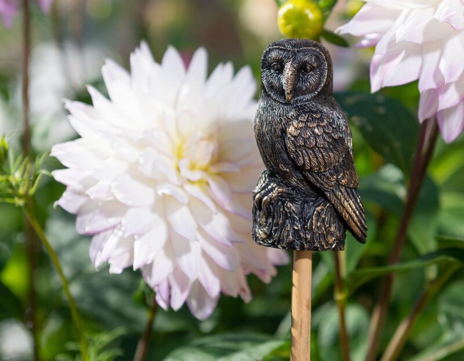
For a 2 in opening, is the white dahlia flower located at (170, 178) narrow enough?
1) No
2) Yes
1
What's the span of the owl statue located at (304, 154) along its longest direction?
1) 3.5 in
2) 1.8 in
3) 6.8 in
1
Report the depth value at the tree stump base located at (294, 217).
1) 13.6 in
2) 6.3 in
3) 29.3 in
4) 2.9 in
1
